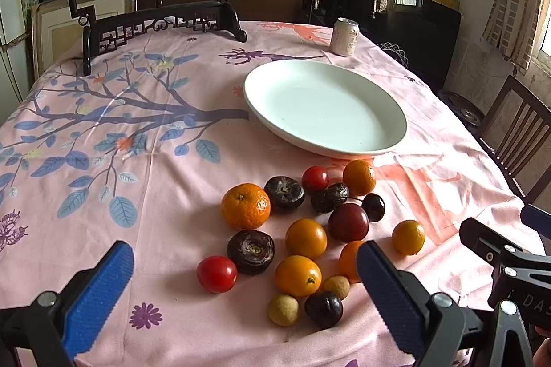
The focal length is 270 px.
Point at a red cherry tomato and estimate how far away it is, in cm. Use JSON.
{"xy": [217, 272], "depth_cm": 19.8}
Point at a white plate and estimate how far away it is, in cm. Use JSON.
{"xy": [326, 109], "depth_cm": 40.7}
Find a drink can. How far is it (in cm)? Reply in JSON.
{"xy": [346, 31], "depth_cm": 56.8}
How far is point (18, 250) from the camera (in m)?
0.20
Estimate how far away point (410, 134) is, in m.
0.39
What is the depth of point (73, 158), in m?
0.30
